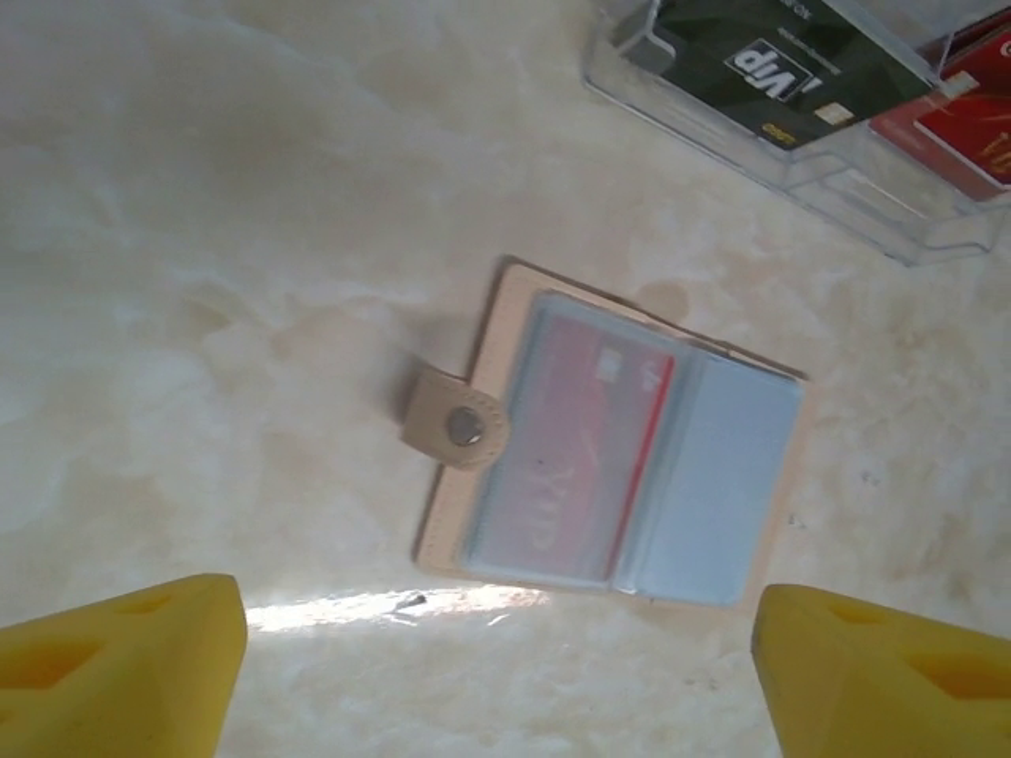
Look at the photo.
Express, in the camera's frame, the shift needed to bring the tan folding card holder at x=616, y=449 to the location of the red credit card at x=594, y=386: left/right, up/down, forward/back.
1: left 9 mm, then up 22 mm, then back 7 mm
2: left 9 mm, then down 22 mm, then back 7 mm
1: left 9 mm, then up 22 mm, then back 7 mm
Is the tan folding card holder at x=616, y=449 narrow enough to fit in a gripper that opens to 50 mm?
1: Yes
2: No
2: No
